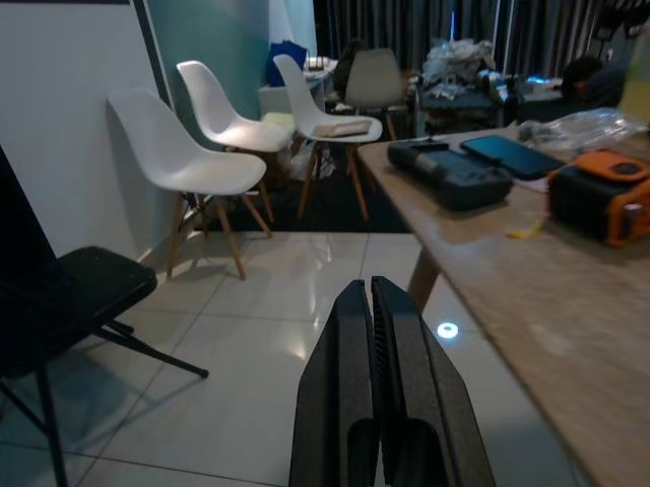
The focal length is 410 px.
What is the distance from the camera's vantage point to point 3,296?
0.923 m

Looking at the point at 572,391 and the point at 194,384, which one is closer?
the point at 572,391

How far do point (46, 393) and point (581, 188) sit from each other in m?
0.953

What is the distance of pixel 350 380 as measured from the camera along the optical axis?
0.233ft

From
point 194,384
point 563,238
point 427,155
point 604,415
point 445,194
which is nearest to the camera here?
point 604,415

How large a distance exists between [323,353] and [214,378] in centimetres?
114.4

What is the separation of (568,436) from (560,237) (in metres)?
0.233

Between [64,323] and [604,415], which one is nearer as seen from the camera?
[604,415]

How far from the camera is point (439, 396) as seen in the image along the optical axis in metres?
0.070

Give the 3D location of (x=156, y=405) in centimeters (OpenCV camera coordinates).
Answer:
(-43.8, 43.4, 105.7)

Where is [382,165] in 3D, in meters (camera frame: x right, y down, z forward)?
(0.086, -0.110, 0.634)

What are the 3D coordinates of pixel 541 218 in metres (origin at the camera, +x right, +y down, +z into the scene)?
(0.233, -0.020, 0.446)

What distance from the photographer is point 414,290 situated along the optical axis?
742 mm

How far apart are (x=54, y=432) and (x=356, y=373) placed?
99.9cm

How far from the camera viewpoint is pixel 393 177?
1.927 feet

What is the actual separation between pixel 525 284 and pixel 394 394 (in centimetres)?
32.3

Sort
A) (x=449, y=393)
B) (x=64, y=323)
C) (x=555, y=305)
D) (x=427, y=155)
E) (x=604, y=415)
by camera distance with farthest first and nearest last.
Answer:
(x=64, y=323) > (x=427, y=155) > (x=555, y=305) > (x=604, y=415) > (x=449, y=393)

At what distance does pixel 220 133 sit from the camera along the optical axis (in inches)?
73.65

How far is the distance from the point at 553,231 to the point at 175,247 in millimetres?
1401

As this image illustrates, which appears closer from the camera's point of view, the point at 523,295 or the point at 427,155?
the point at 523,295

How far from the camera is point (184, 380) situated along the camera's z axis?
112.1 cm

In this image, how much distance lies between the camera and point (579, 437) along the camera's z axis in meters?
0.229

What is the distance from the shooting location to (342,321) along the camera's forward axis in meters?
0.084
